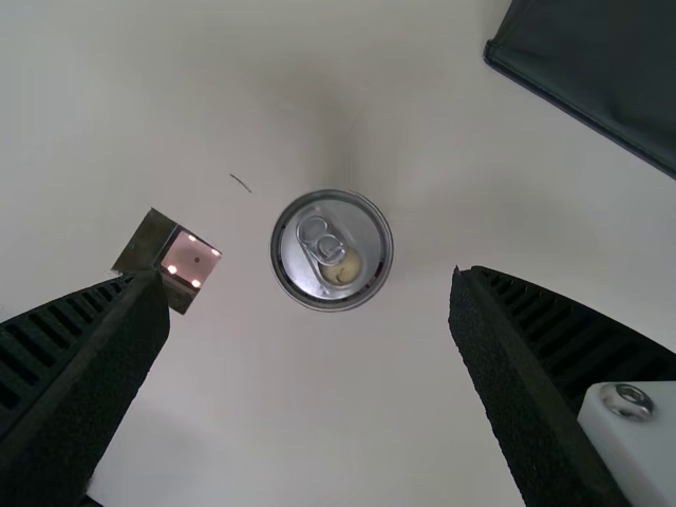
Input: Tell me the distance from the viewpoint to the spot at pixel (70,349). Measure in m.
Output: 0.079 meters
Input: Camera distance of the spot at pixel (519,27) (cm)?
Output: 29.4 centimeters
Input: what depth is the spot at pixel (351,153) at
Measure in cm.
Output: 33.5 centimeters
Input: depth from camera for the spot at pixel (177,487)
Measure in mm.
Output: 327 millimeters
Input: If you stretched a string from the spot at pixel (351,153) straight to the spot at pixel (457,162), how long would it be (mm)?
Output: 86 millimeters
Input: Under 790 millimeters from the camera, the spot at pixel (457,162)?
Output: yes
